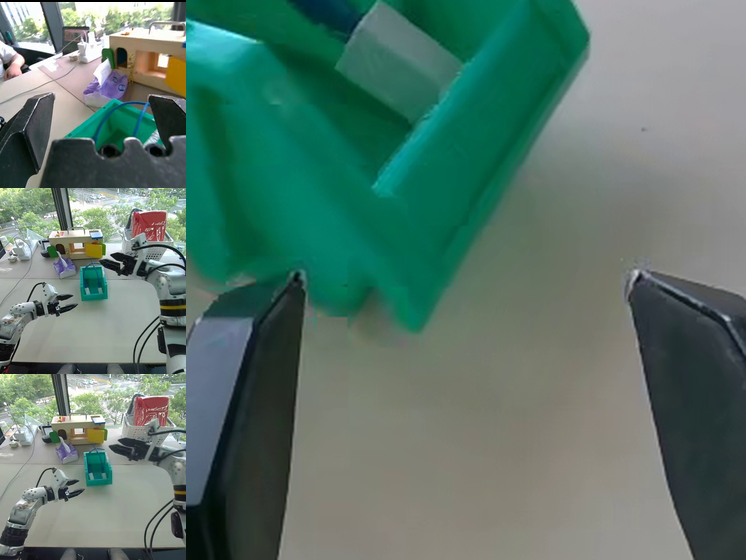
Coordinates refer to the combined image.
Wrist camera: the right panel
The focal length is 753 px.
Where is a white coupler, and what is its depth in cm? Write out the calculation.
Pixel: (404, 59)
Endpoints: (373, 95), (422, 31)
Span in the image = √((422 − 373)² + (95 − 31)²) = 81 px
True span ≈ 2.4 cm
Distance from the camera = focal length × true span / span in the image = 753 × 2.4 / 81 = 22.3 cm
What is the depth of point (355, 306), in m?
0.20
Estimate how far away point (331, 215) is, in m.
0.16
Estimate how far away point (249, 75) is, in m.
0.14
